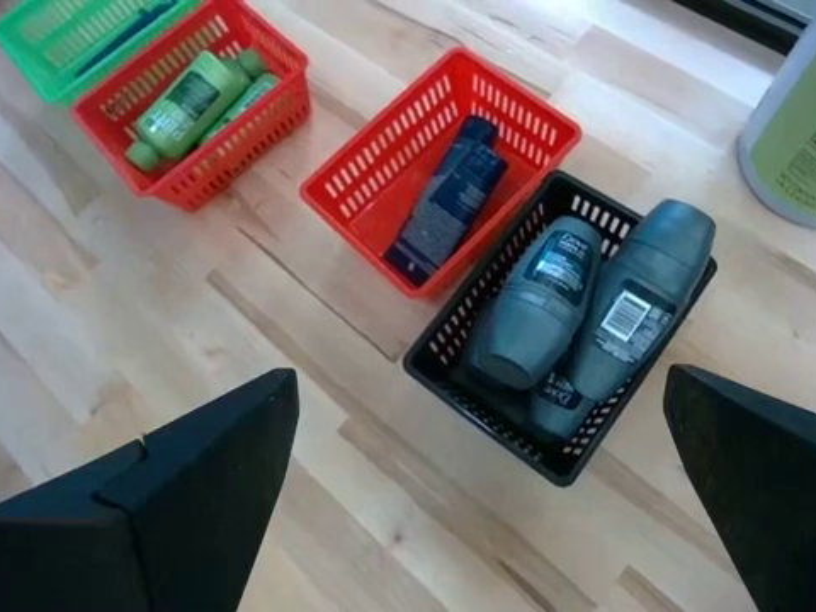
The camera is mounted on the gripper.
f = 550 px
the red basket at pixel 225,28 left or right of hand: left
TCP approach offset of the black basket at pixel 612,218 (inches): 9.2
measured depth of the red basket at pixel 225,28 (inches): 17.3
lateral move to align with the black basket at pixel 612,218 (inches): right by 3.6
